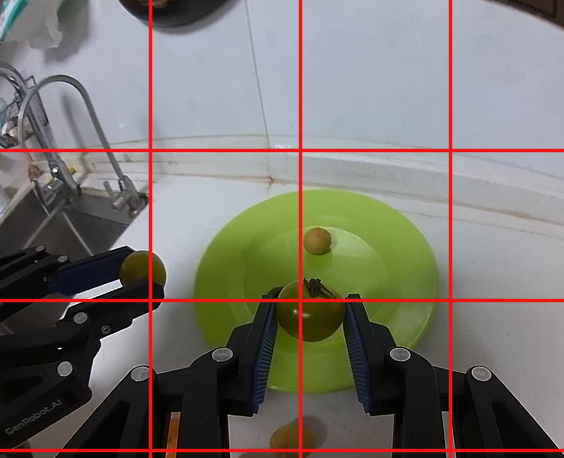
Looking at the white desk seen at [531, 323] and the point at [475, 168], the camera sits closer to the white desk seen at [531, 323].
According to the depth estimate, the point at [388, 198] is 320 mm from the camera.
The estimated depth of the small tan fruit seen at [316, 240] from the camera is 258 mm.
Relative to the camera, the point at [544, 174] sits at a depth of 222 mm.
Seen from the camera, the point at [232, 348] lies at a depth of 81 mm.
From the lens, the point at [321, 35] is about 234 mm away.
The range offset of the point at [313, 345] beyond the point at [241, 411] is 140 mm.
